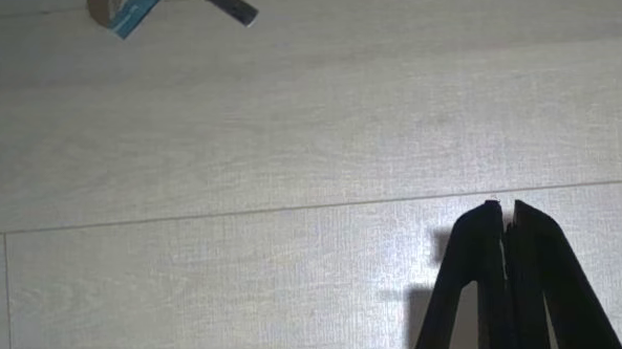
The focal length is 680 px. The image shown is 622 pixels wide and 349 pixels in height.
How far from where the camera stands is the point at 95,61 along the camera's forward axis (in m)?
0.677

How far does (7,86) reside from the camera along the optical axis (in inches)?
27.25

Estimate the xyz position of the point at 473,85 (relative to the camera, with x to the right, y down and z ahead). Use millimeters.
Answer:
(143, -79, 598)

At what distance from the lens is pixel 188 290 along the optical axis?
2.051ft

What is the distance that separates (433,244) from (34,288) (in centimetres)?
36.0

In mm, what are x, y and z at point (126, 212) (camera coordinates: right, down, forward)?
(-160, 36, 649)

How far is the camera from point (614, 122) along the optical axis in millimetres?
565

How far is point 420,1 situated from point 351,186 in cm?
17.5

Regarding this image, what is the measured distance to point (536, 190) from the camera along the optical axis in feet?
1.878

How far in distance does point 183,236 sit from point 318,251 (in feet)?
0.399

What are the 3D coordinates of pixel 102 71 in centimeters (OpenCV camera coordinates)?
(-18.2, -8.9, 67.4)

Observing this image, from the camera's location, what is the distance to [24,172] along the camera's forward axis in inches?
26.65

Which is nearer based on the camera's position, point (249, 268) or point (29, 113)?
point (249, 268)

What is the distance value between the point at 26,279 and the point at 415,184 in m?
0.359

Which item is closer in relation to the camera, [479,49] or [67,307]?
[479,49]

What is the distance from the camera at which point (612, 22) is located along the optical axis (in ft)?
1.897

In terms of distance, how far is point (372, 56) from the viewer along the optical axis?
62.2cm

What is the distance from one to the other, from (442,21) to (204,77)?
0.218 meters

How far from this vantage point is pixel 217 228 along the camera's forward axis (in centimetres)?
62.8

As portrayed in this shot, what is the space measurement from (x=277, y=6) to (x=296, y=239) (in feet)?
0.688
